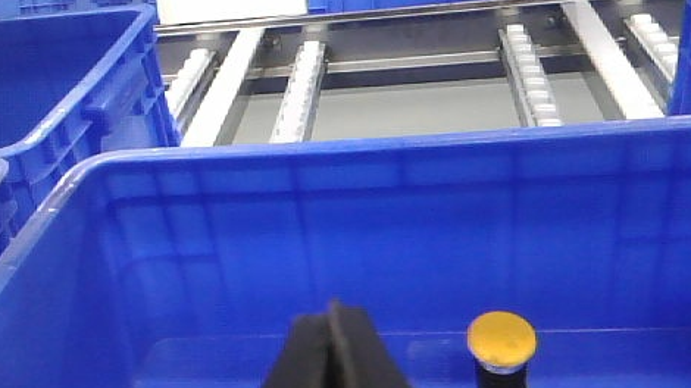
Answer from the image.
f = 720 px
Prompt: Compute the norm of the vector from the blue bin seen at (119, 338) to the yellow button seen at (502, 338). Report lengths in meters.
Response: 0.256 m.

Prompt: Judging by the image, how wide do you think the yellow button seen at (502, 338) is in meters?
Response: 0.037 m.

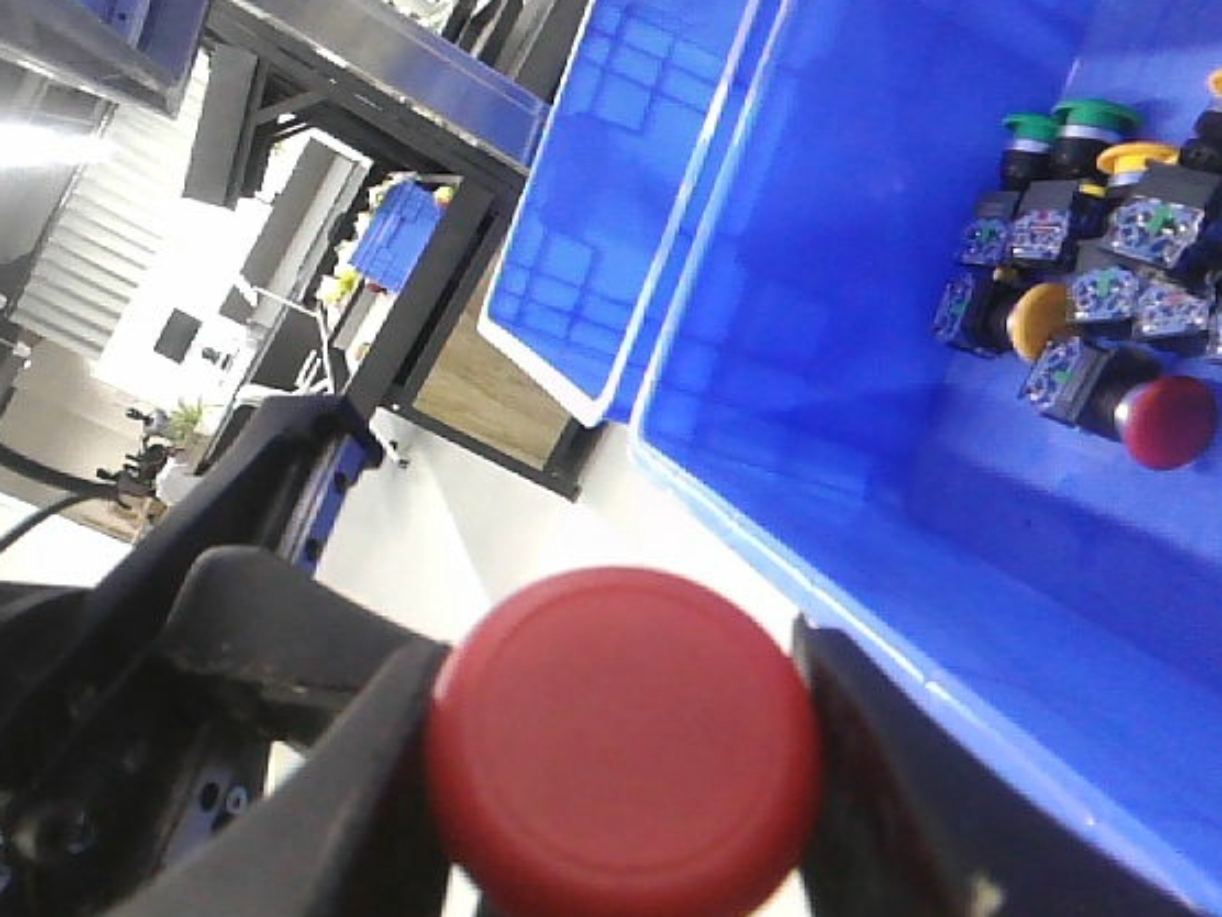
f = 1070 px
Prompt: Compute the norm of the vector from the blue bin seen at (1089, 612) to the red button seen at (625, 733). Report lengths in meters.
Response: 0.394 m.

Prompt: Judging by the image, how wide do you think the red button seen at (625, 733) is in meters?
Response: 0.033 m.

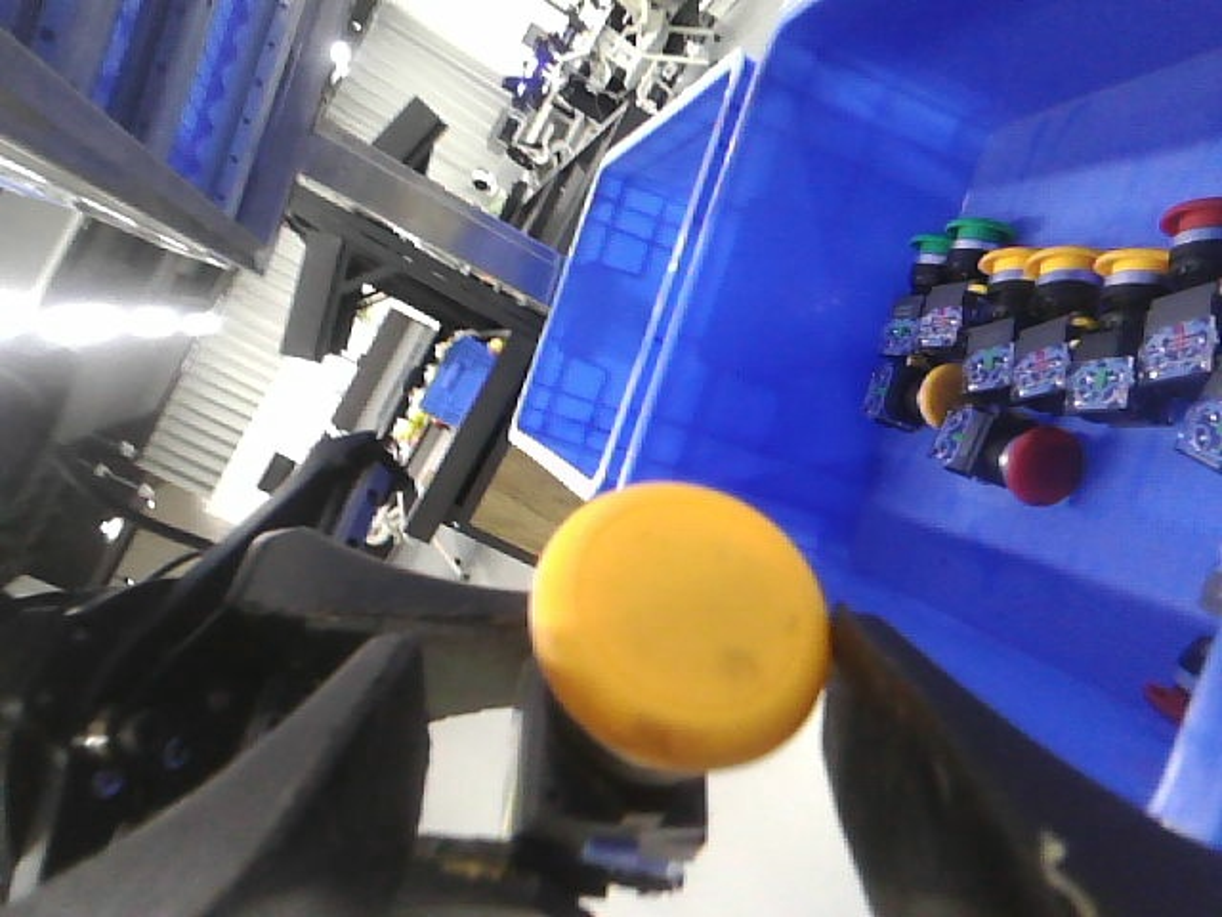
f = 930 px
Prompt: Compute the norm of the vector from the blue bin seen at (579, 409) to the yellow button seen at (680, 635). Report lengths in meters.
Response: 0.934 m.

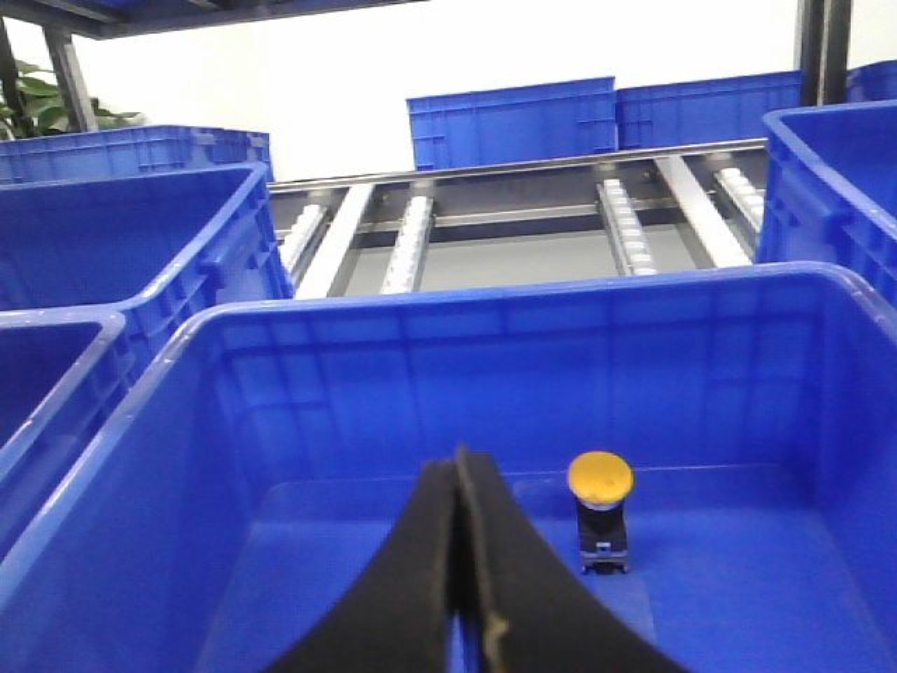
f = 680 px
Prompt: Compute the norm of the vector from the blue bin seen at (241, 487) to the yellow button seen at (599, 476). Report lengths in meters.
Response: 0.259 m.

